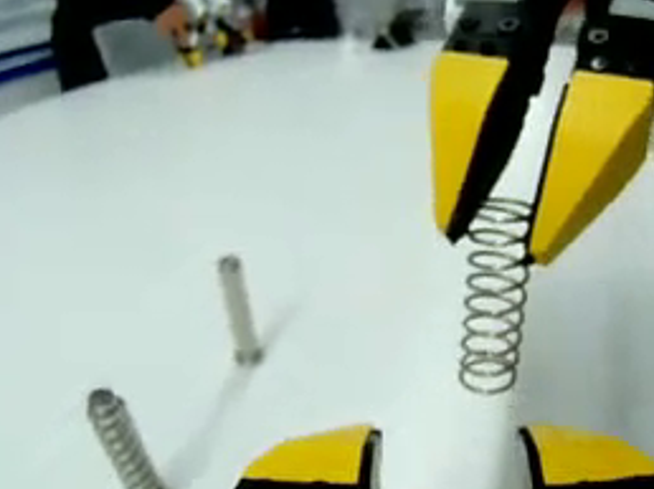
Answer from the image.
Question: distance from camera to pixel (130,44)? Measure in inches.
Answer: 51.1 inches

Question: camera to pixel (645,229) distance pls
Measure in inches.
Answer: 14.1 inches

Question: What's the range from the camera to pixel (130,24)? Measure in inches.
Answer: 50.6 inches

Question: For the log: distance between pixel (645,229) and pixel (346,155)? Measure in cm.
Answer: 31.5 centimetres

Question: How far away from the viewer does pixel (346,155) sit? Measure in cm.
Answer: 56.6 centimetres

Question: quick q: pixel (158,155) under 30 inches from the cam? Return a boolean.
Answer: True

